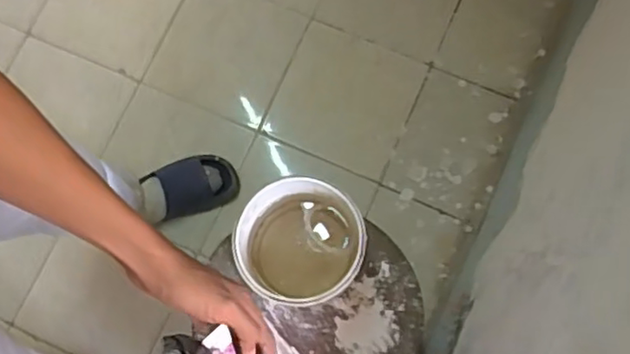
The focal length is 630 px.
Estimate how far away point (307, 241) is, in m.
0.765
